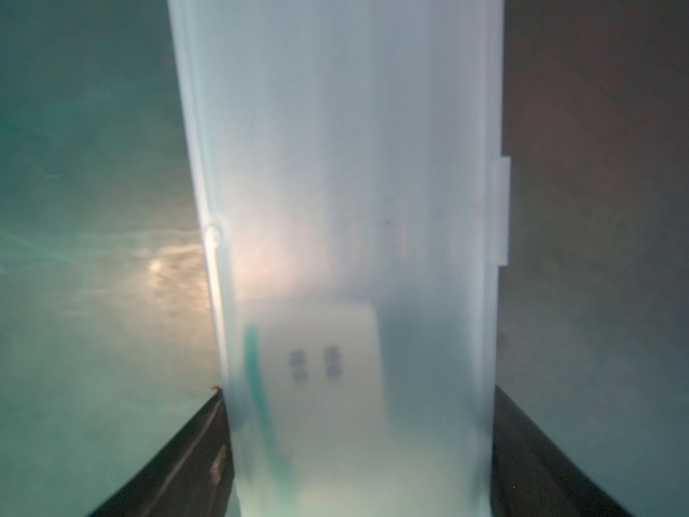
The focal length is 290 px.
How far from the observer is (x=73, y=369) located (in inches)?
4.30

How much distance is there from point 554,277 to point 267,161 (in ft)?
0.366

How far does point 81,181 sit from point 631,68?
189 mm

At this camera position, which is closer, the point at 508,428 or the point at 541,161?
the point at 508,428

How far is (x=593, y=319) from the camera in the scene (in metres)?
0.116

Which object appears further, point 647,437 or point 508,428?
point 647,437

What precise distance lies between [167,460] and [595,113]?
0.159 metres

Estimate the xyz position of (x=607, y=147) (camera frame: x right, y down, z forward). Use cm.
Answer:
(9.4, -3.7, 10.2)

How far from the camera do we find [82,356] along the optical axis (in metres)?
0.108

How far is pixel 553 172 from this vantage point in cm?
10.3

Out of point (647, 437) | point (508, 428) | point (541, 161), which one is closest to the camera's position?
point (508, 428)

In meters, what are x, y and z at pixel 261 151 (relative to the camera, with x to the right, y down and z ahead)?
(-0.025, -0.029, 0.084)

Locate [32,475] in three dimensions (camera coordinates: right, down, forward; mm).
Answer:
(-125, 81, 118)

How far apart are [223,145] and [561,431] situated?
0.167 metres

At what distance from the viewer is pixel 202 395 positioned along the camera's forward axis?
114 millimetres

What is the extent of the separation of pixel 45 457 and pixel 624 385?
0.237 m

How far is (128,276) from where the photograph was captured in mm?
103

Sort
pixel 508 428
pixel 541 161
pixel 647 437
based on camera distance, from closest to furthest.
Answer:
1. pixel 508 428
2. pixel 541 161
3. pixel 647 437

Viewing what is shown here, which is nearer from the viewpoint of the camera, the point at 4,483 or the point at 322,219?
the point at 322,219

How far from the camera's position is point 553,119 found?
3.90 inches

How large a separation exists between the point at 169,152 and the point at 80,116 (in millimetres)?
29

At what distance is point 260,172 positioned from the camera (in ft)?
0.280

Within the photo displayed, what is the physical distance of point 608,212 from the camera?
0.107m
